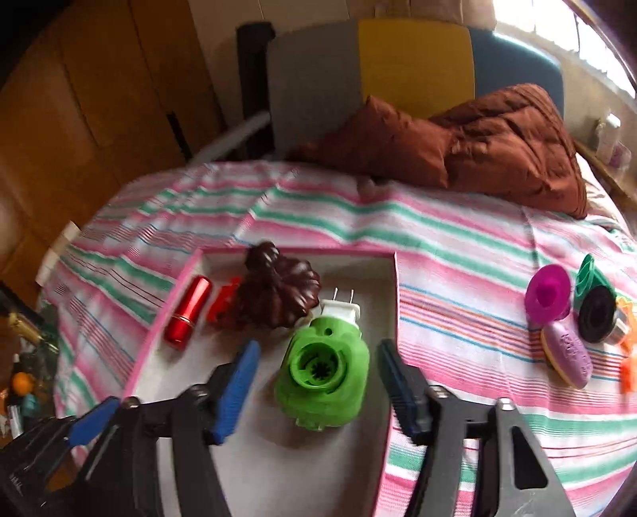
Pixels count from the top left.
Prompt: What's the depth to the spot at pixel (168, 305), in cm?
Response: That's 18.6cm.

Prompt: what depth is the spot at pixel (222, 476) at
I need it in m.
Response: Its depth is about 0.116m.

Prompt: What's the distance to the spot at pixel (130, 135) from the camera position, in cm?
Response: 66.0cm from the camera.

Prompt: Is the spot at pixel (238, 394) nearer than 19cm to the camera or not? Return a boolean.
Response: true

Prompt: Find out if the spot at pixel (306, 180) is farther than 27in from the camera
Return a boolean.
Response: false

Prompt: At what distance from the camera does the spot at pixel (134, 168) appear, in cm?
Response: That's 74.3cm.

